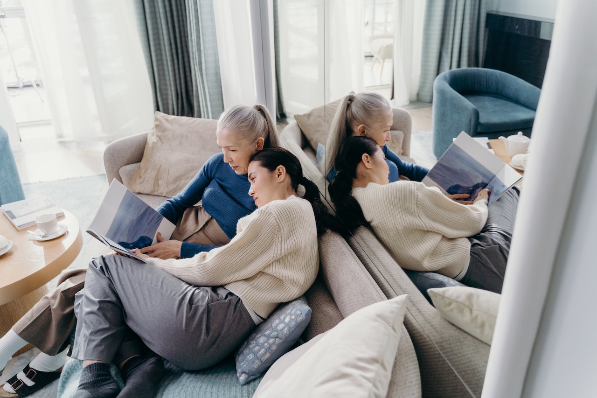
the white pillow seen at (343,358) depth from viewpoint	1.56 m
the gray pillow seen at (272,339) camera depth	1.98 m
